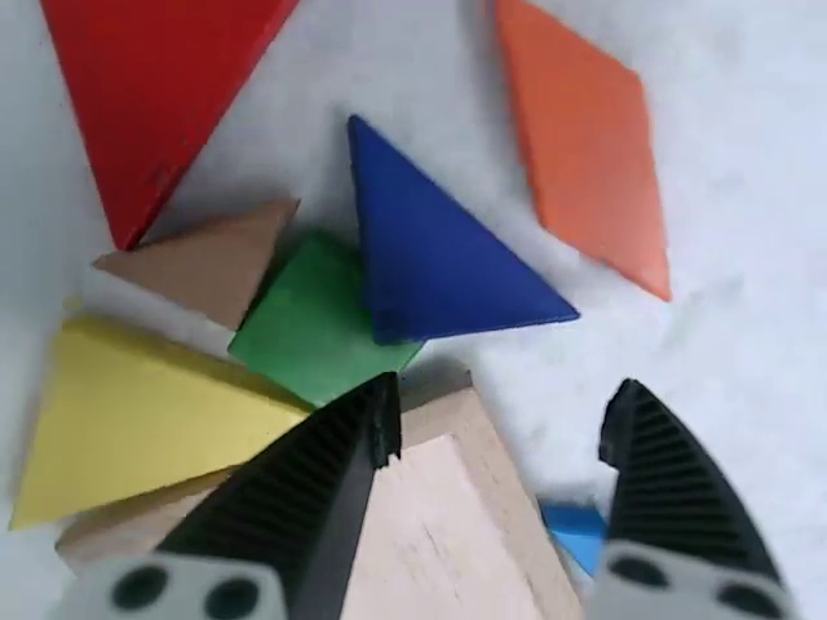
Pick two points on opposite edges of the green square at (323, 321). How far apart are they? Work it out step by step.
Physical span: about 3.6 cm
Endpoints: (264, 286), (402, 369)
Span in pixels = sqrt((402 - 264)^2 + (369 - 286)^2) = 161 px
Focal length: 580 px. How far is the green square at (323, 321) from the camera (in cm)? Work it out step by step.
Distance = focal length * physical span / span in pixels = 580 * 3.6 / 161 = 13.0 cm
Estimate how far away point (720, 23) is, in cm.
11.8
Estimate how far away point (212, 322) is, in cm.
13.8
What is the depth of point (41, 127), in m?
0.121
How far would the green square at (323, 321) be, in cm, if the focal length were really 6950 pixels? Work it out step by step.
Distance = focal length * physical span / span in pixels = 6950 * 3.6 / 161 = 155.4 cm
